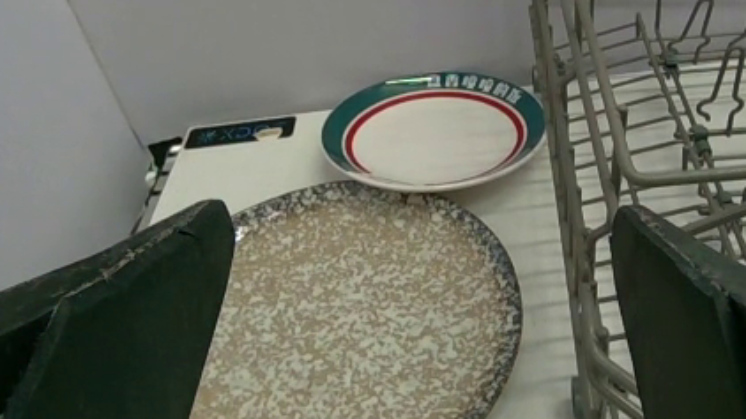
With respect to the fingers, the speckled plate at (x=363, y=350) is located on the left.
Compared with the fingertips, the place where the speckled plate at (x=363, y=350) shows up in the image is lower.
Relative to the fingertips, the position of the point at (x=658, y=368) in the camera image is lower.
